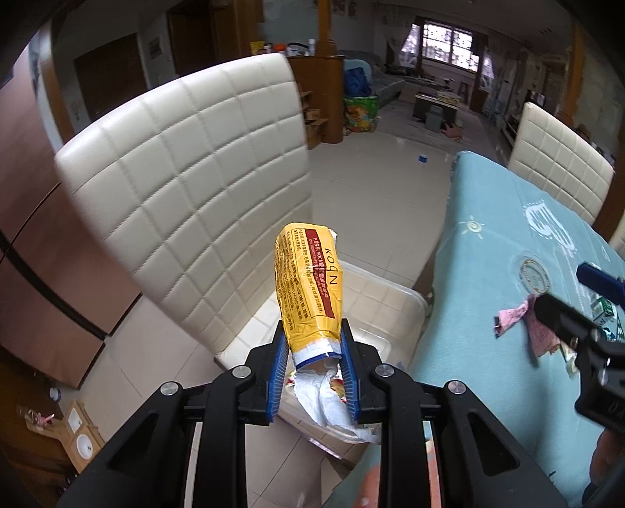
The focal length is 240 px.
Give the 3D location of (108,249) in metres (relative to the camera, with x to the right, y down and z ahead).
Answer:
(-0.231, -0.018, 0.198)

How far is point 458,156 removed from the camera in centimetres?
46.2

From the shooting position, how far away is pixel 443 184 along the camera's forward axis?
64.37 inches

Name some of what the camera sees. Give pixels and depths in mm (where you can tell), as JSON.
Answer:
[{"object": "clear plastic bin", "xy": [375, 340]}, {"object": "crumpled yellow wrapper", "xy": [309, 289], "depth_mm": 109}, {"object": "cream quilted chair", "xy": [188, 172], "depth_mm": 265}]

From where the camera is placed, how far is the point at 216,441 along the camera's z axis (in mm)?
46

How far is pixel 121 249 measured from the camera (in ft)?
0.688

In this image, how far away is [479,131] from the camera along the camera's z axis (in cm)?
266.6

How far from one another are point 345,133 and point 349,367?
2528mm

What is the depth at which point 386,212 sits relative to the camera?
1420 millimetres

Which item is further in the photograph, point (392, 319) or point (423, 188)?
point (423, 188)

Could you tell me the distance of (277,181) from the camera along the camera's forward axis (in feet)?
1.346

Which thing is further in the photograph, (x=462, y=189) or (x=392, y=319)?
(x=392, y=319)

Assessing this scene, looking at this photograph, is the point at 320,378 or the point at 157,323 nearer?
the point at 320,378

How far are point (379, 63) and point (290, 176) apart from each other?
5.256 meters

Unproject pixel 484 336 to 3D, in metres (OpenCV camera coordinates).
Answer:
(0.173, 0.072, 0.190)

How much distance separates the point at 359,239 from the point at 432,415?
4.154 ft

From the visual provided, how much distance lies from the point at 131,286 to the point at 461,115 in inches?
200.75

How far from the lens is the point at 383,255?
4.003 ft
